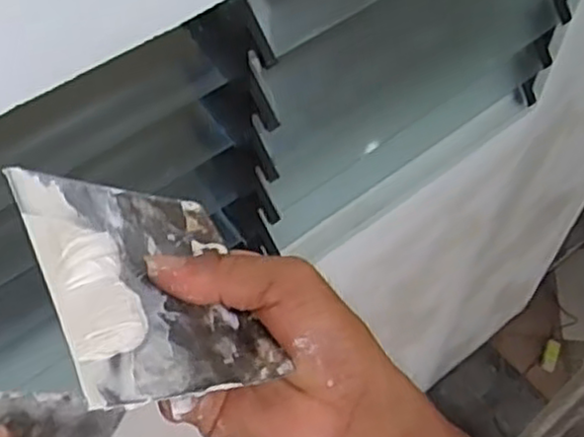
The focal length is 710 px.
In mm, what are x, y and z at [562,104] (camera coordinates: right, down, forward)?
(523, -222, 1384)

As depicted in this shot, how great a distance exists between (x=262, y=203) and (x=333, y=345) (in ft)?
1.971

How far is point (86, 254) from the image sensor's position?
0.263 meters

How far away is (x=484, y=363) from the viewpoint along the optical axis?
8.705 ft

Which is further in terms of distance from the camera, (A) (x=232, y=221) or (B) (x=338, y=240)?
(B) (x=338, y=240)

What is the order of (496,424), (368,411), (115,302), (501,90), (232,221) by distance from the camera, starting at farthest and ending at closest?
(496,424) > (501,90) > (232,221) > (368,411) > (115,302)

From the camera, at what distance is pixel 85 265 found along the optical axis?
0.854 ft

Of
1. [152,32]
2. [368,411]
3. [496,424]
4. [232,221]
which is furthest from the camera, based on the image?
[496,424]

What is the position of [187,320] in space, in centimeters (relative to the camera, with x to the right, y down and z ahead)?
(-4.2, 4.1, 28.6)

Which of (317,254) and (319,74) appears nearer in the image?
(319,74)

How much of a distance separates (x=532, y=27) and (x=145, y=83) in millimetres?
697

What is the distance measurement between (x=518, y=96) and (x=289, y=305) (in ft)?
3.567

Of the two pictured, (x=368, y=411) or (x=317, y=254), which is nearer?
(x=368, y=411)

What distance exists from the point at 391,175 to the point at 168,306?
902 mm

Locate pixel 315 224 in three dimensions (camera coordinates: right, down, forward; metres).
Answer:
(0.035, 0.009, 1.063)

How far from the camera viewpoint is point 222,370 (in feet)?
0.881

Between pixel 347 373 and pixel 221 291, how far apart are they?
0.062 meters

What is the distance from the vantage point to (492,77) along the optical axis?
1.177 m

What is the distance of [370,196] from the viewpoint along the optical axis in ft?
3.772

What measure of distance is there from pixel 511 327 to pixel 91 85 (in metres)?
2.439

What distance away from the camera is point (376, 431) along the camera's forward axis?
0.298 m

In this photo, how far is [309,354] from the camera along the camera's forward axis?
28.8cm

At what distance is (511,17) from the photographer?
42.53 inches
